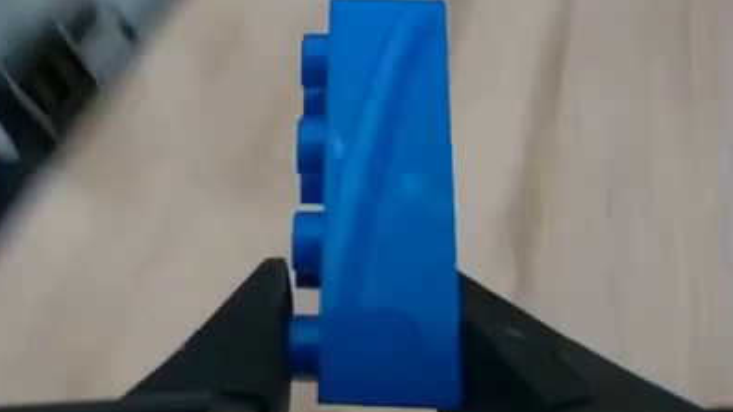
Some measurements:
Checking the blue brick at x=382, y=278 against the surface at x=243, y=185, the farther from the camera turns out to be the surface at x=243, y=185.
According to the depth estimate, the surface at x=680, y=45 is 24cm from the camera.
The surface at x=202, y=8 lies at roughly 34cm from the camera.
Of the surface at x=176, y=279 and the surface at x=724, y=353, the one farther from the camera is the surface at x=176, y=279.
